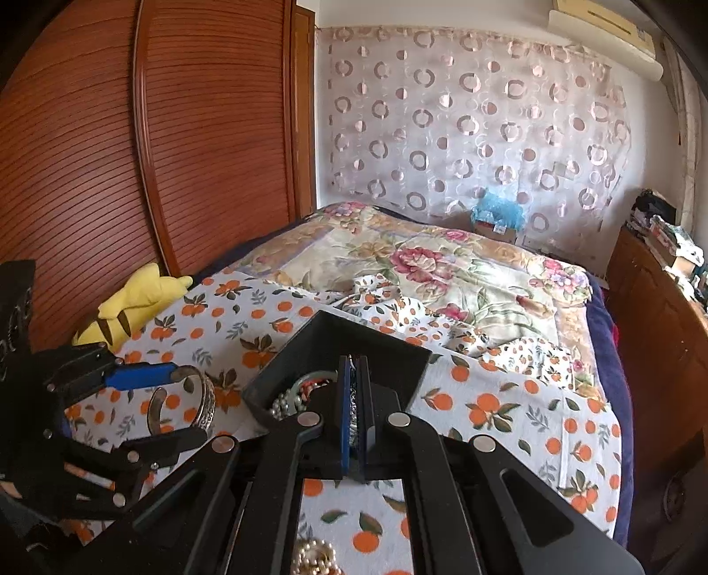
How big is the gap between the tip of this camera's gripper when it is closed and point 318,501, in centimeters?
14.9

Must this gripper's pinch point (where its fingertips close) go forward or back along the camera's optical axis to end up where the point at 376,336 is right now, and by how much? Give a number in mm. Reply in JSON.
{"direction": "forward", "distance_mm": 137}

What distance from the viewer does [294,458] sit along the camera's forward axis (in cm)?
6.2

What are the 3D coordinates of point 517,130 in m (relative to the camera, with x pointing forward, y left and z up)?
(1.288, -1.075, 1.095)

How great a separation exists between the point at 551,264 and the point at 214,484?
139.1 cm

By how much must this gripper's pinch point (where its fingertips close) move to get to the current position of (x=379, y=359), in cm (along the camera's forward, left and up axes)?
(14.6, -2.6, -2.7)

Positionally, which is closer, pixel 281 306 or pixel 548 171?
pixel 281 306

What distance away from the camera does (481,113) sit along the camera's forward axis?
4.391 feet

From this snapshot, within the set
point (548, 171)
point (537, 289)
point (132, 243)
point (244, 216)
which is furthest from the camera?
point (548, 171)

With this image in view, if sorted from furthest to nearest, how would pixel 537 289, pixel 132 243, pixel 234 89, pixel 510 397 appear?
pixel 537 289 → pixel 234 89 → pixel 132 243 → pixel 510 397

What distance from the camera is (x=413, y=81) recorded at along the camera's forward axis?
1.403m

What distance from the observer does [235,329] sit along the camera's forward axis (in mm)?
347

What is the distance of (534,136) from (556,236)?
0.707 metres

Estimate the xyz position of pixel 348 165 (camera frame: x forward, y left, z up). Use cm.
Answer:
(201.4, 2.9, 107.1)

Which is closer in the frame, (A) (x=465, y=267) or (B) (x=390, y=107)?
(A) (x=465, y=267)

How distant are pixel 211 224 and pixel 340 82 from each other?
1.605m

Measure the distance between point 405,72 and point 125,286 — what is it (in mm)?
2000

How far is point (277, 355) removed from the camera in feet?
0.795

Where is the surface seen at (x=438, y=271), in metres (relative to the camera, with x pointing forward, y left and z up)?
(0.999, -0.328, 0.103)

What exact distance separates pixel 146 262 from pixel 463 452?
1.006 metres

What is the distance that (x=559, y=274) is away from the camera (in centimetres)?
97.4

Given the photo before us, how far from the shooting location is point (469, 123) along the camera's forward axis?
1.419m

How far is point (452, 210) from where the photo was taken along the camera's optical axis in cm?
183.7

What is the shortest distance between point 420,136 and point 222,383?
76.19 inches

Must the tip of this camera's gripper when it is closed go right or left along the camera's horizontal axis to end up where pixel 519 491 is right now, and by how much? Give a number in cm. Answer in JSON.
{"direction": "right", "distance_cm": 4.2}

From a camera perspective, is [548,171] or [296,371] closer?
[296,371]

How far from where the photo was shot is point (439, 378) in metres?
0.284
